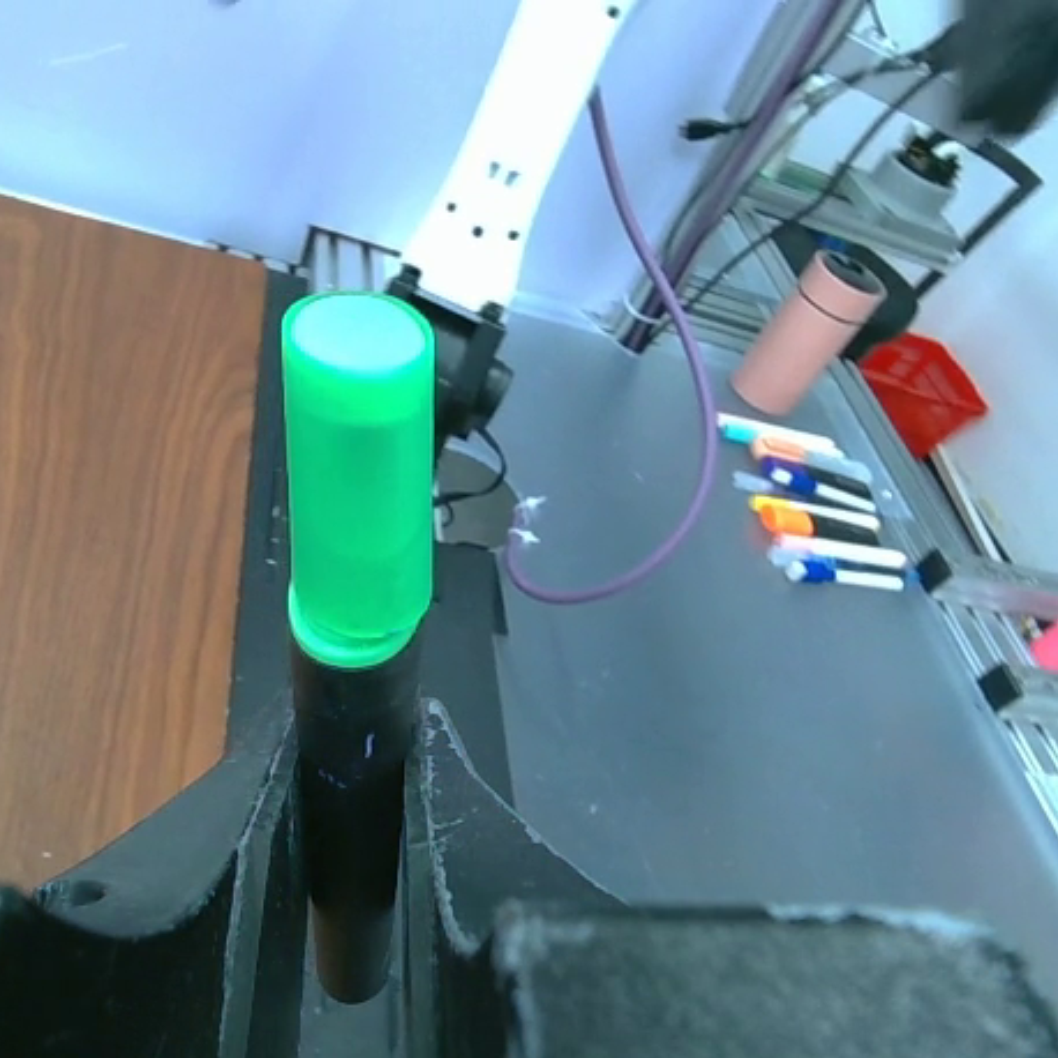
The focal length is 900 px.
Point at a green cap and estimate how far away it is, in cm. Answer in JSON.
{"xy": [359, 347], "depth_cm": 8.7}
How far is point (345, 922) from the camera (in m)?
0.134
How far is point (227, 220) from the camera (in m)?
0.764
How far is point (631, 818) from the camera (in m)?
0.482
